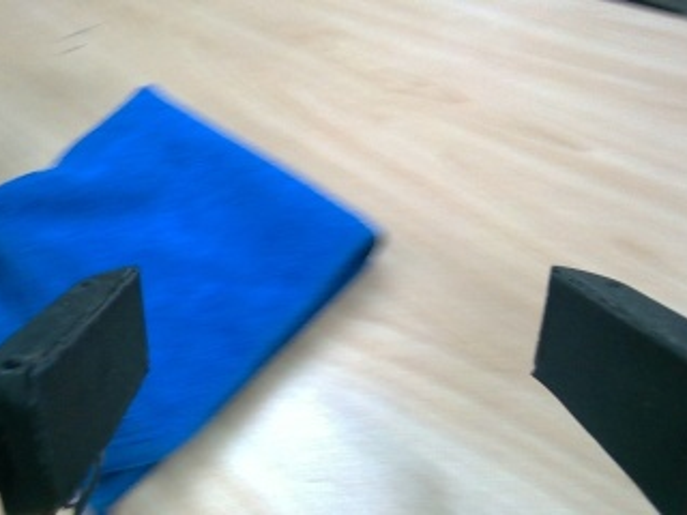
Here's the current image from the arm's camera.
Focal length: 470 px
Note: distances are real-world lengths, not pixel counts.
Input: Report the point-to-point distance between the point at column 563, row 97 and the point at column 97, row 174. Tell me briefly.
Output: Roughly 26.4 centimeters in a straight line.
Input: In this image, which is closer: the point at column 550, row 219 or the point at column 237, row 417? Answer in a sentence.
Output: Pretty sure it's the point at column 237, row 417.
Input: Compare the point at column 97, row 174 with the point at column 492, row 346: which one is closer to the camera? Answer in a sentence.
Output: I'd say the point at column 492, row 346.
